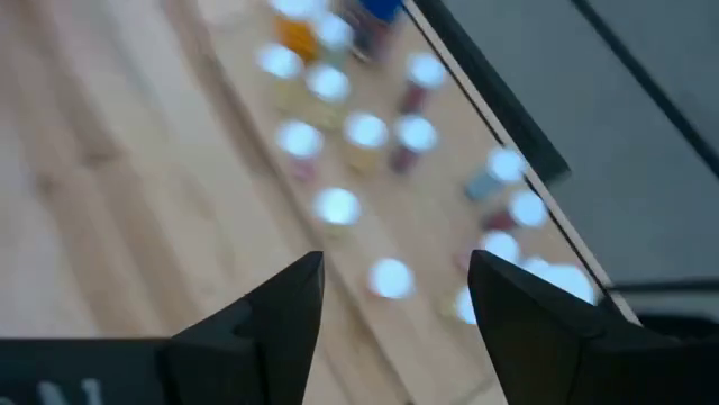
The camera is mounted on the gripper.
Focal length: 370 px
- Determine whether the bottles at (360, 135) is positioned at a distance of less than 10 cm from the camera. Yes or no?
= no
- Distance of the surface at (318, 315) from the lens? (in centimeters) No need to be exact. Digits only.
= 10
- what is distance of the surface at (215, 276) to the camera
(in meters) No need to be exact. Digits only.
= 0.33
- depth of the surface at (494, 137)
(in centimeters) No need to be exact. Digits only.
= 37
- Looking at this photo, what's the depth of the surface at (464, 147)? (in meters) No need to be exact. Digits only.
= 0.34
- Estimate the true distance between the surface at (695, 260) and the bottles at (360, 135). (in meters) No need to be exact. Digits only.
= 1.62
